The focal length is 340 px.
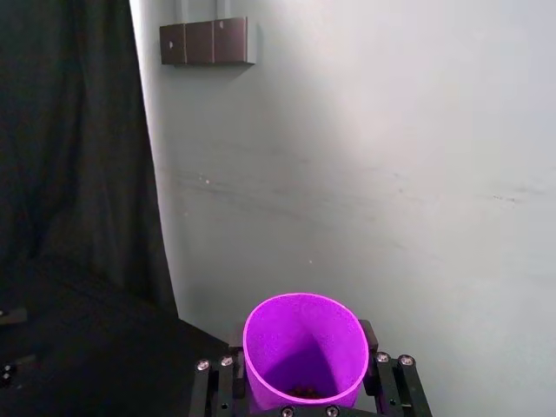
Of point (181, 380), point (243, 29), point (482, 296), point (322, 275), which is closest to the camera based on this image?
point (181, 380)

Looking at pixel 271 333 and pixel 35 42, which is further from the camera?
pixel 35 42

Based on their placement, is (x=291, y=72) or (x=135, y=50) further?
(x=135, y=50)

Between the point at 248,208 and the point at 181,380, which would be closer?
the point at 181,380

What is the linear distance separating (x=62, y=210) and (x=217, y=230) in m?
0.397

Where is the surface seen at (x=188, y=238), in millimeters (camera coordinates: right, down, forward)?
(-261, 87, 1012)

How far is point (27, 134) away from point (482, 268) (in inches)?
38.53

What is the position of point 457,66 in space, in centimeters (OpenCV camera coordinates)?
(29.4, -23.3, 55.3)

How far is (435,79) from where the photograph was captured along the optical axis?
0.575 meters

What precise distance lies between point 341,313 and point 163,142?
3.001 ft

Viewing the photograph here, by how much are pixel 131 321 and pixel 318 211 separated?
43.3cm

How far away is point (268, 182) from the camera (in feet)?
2.654

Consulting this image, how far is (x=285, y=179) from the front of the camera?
2.570ft

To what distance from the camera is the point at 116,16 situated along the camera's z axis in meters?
0.814

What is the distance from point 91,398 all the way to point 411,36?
2.472 feet

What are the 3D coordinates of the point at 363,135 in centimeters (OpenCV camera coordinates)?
(16.7, -14.2, 66.4)

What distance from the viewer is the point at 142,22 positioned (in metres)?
0.844

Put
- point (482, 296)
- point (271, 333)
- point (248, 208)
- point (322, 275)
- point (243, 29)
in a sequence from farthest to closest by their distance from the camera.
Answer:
point (248, 208) → point (322, 275) → point (243, 29) → point (482, 296) → point (271, 333)

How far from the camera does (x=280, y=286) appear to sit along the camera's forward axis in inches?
34.39

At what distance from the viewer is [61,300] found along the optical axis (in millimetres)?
682

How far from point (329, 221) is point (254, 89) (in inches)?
13.41

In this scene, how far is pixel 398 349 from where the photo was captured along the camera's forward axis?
0.744 m

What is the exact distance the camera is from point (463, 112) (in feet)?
1.853
